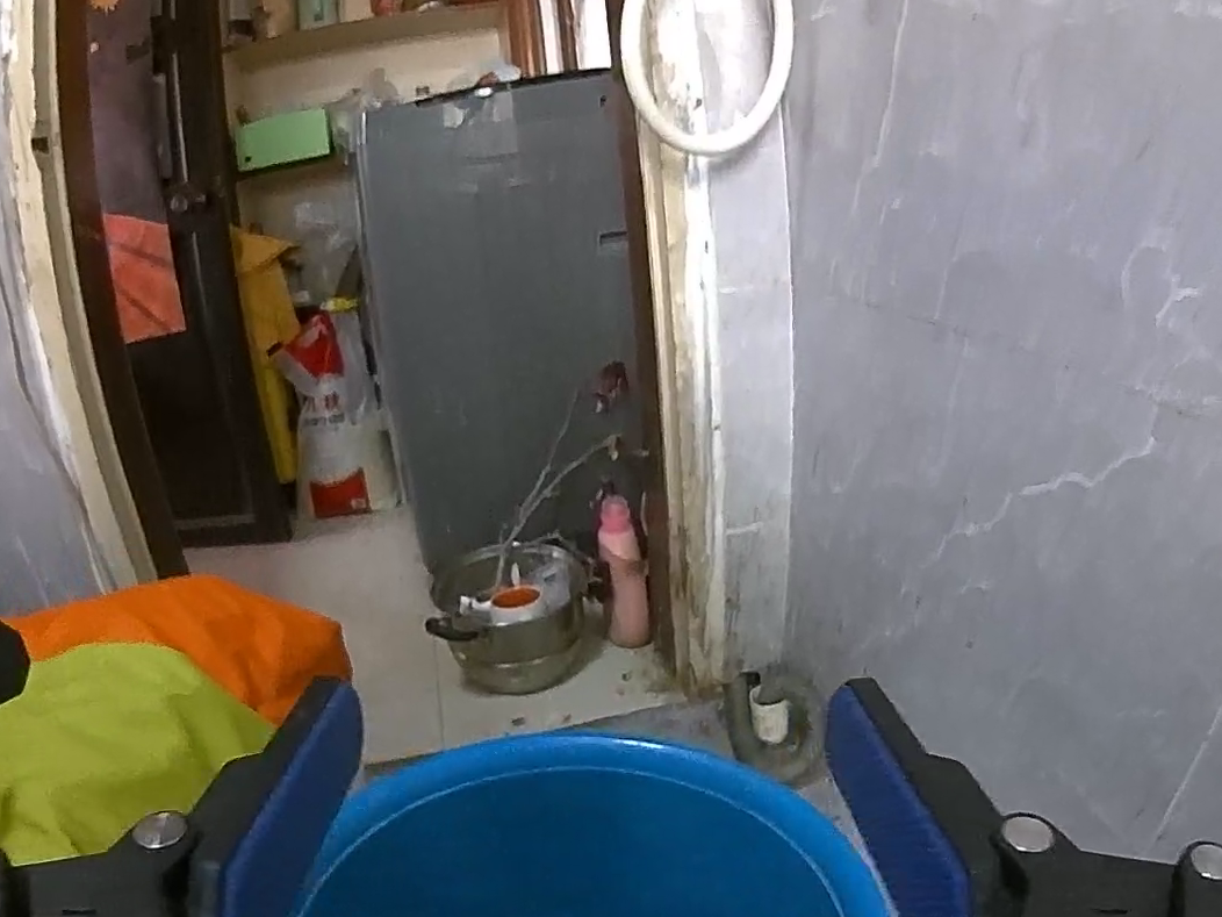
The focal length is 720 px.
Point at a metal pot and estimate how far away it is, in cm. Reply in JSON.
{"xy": [517, 644], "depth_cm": 100.1}
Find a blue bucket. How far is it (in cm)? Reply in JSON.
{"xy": [472, 890], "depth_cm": 36.4}
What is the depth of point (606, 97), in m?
1.01
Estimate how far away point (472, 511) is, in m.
1.19
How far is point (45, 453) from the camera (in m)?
0.65
